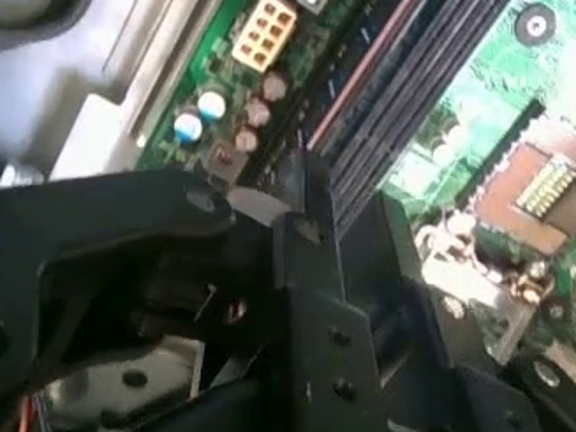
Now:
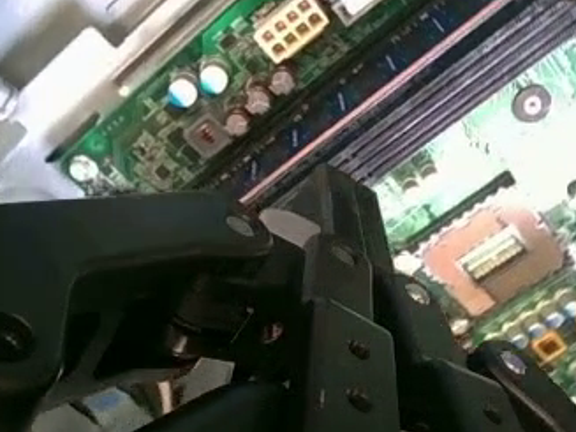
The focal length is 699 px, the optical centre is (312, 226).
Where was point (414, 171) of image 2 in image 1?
[438, 130]
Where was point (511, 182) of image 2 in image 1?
[541, 110]
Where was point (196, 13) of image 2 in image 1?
[181, 48]
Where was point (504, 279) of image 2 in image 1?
[567, 210]
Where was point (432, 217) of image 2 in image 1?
[472, 170]
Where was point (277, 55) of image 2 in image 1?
[260, 64]
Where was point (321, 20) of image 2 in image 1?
[289, 17]
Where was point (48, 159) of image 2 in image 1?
hidden
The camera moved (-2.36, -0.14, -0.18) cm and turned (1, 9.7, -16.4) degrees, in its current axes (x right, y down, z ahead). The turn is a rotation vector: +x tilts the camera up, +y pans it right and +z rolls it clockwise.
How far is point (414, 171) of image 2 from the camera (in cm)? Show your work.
Match in image 1: (438, 130)
Lens distortion: small
With the camera's turn undone = (438, 130) rotated by (-1, -9.7, 16.4) degrees = (339, 166)
Disparity in x = 339 - 414 = -75 px
Pixels from centre = 339 - 312 = 27 px
Depth = (focal length × move right - pixels from centre × move ahead) / disparity = (699 × (-2.36) - 27 × (-0.18)) / (-75) = (-1649.64 - (-4.86)) / (-75) = -1644.78 / (-75) = 21.9 cm
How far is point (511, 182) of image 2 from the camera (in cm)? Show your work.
Match in image 1: (541, 110)
Lens distortion: small
With the camera's turn undone = (541, 110) rotated by (-1, -9.7, 16.4) degrees = (437, 177)
Disparity in x = 437 - 511 = -74 px
Pixels from centre = 437 - 312 = 125 px
Depth = (focal length × move right - pixels from centre × move ahead) / disparity = (699 × (-2.36) - 125 × (-0.18)) / (-74) = (-1649.64 - (-22.5)) / (-74) = -1627.14 / (-74) = 22.0 cm
